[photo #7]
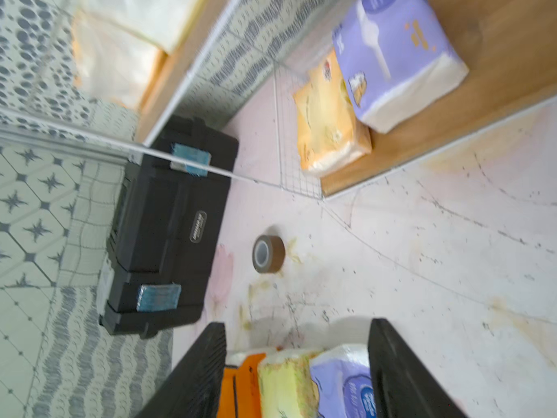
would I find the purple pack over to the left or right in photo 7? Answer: right
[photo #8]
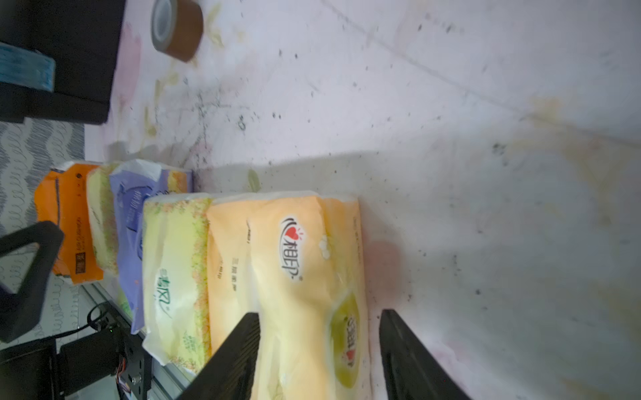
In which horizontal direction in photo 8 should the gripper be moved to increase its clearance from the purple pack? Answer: right
